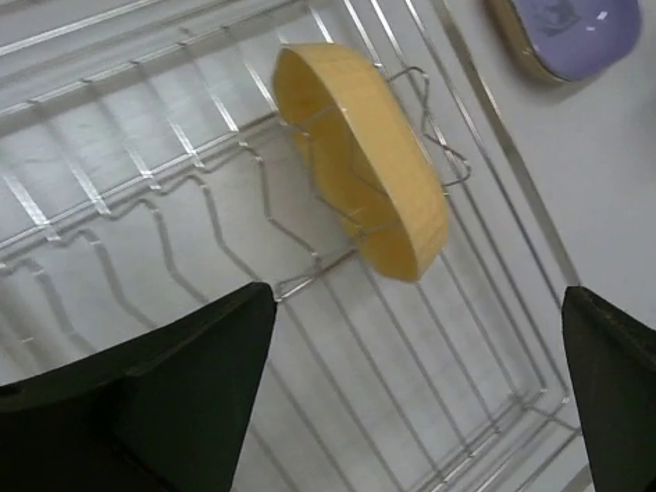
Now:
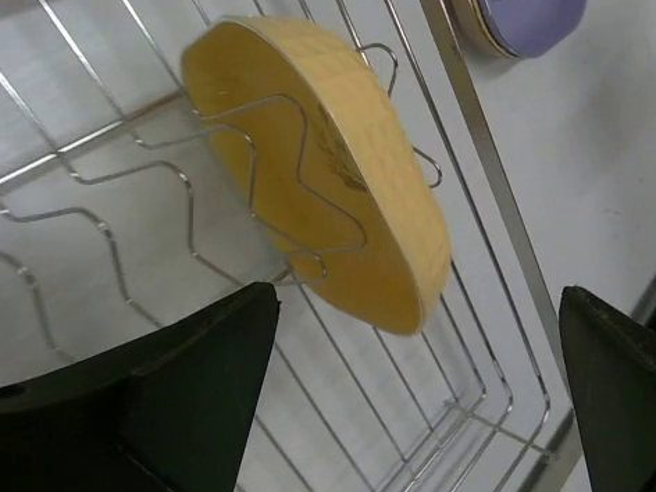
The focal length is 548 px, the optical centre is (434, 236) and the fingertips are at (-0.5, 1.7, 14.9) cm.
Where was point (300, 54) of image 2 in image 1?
[329, 73]
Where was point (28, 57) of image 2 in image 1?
[180, 95]
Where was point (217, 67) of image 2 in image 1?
[293, 89]
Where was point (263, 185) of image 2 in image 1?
[329, 178]
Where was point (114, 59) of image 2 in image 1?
[235, 93]
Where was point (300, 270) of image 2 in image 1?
[364, 248]
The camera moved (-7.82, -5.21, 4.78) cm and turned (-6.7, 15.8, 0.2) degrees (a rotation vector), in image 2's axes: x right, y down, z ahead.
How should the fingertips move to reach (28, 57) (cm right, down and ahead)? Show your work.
In image 1: (180, 95)
Lens distortion: small
Without the rotation = (180, 95) rotated by (6.7, -15.8, -0.2) degrees = (-56, -11)
Parallax in x = -56 - 28 = -84 px
Pixels from centre = -56 - 434 = -490 px
Depth = (focal length * move right - pixels from centre * move ahead) / parallax = (548 * (-7.82) - (-490) * 4.78) / (-84) = (-4285.36 - (-2342.2)) / (-84) = -1943.16 / (-84) = 23.1 cm
Right of the camera ~ -17.3 cm
Down from the camera ~ -7.7 cm
Offset = (right, down, depth) - fingertips = (-17.3, -7.7, 23.1) - (-0.5, 1.7, 14.9) = (-16.8, -9.4, 8.2) cm
Is that point where the fingertips would close? no
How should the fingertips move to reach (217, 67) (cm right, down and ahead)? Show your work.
In image 1: (293, 89)
Lens distortion: small
Without the rotation = (293, 89) rotated by (6.7, -15.8, -0.2) degrees = (103, -5)
Parallax in x = 103 - 217 = -114 px
Pixels from centre = 103 - 434 = -331 px
Depth = (focal length * move right - pixels from centre * move ahead) / parallax = (548 * (-7.82) - (-331) * 4.78) / (-114) = (-4285.36 - (-1582.18)) / (-114) = -2703.18 / (-114) = 23.7 cm
Right of the camera = (x - centre x) * depth / focal length = (217 - 434) * 23.7 / 548 = -9.4 cm
Down from the camera = (y - centre y) * depth / focal length = (67 - 236) * 23.7 / 548 = -7.3 cm
Offset = (right, down, depth) - fingertips = (-9.4, -7.3, 23.7) - (-0.5, 1.7, 14.9) = (-8.9, -9.0, 8.8) cm
Is that point where the fingertips would close? no
